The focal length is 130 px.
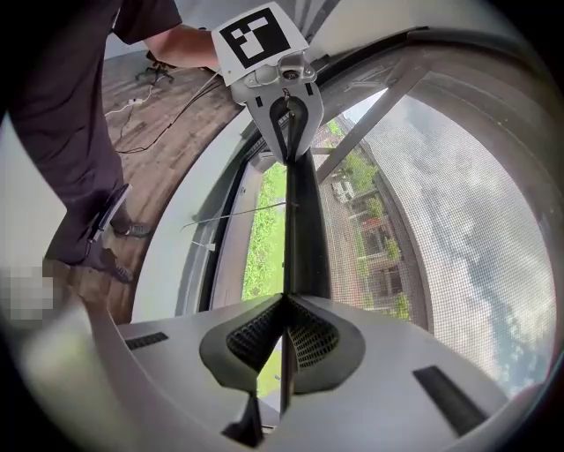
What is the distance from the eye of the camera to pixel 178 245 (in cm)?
87.4

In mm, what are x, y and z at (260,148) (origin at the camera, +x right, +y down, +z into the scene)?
(-87, -296, 444)

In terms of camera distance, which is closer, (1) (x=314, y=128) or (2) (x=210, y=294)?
(1) (x=314, y=128)

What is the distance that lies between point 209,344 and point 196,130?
2164 millimetres

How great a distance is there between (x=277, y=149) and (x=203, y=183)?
1.30 metres

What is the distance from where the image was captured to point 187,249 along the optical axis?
3.009 feet

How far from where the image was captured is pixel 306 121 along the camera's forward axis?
0.14 metres

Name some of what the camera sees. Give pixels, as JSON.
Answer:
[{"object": "bar", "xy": [303, 221]}, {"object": "mesh", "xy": [440, 221]}]

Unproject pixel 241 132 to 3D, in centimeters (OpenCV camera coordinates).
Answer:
(-67.7, -154.5, 181.3)

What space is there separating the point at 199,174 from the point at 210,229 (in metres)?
0.60

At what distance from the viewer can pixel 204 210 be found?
0.98 meters

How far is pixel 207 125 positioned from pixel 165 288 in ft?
6.71

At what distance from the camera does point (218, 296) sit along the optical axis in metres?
0.29

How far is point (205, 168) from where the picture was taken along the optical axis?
1207 millimetres

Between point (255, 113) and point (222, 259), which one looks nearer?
point (255, 113)

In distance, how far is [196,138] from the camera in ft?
4.23

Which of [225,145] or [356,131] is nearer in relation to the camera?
[356,131]

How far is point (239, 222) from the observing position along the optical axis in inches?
16.23
